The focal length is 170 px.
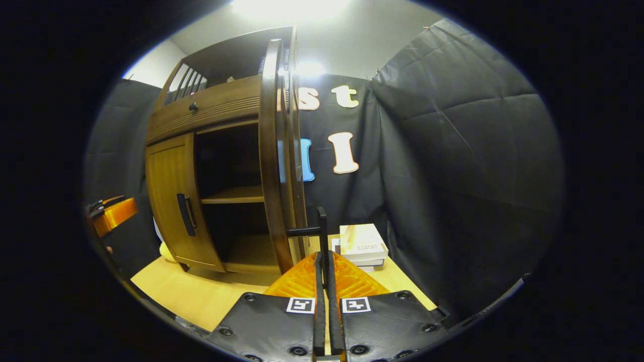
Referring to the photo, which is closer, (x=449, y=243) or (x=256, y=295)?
(x=256, y=295)

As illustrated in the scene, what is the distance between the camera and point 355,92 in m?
1.126

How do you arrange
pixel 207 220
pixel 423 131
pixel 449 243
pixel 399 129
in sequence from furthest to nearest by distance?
pixel 399 129, pixel 423 131, pixel 449 243, pixel 207 220

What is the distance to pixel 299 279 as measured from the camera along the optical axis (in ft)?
0.287

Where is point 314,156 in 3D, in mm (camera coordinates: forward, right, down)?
(1073, -62, -219)

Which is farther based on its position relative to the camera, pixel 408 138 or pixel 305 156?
pixel 305 156

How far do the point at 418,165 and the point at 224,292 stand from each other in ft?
3.433

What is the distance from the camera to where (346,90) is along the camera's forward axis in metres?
1.130

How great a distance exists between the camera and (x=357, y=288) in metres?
0.075

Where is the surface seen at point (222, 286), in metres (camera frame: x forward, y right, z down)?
(0.385, -0.364, 0.416)

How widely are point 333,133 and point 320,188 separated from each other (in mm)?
445

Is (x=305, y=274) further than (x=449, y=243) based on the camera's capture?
No

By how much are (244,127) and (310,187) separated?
0.749 meters

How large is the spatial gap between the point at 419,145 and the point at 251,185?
32.10 inches

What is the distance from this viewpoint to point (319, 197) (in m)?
1.097

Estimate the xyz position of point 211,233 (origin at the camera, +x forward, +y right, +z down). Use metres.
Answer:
(0.383, -0.340, 0.166)

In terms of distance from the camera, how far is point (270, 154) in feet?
0.326

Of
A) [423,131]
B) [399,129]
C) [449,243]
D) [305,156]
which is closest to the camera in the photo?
[449,243]

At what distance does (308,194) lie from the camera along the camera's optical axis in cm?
108.3

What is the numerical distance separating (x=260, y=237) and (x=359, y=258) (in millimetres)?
454

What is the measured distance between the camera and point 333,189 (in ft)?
3.624

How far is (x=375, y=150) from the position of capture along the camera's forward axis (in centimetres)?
110.5

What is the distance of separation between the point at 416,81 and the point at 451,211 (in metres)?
0.737
